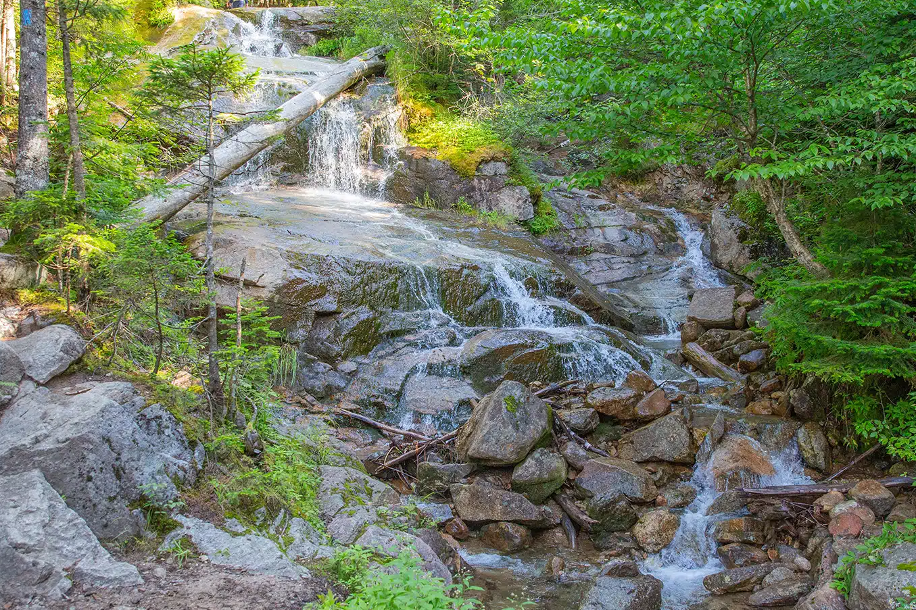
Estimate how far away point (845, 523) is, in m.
5.391
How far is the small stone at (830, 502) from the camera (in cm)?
578.9
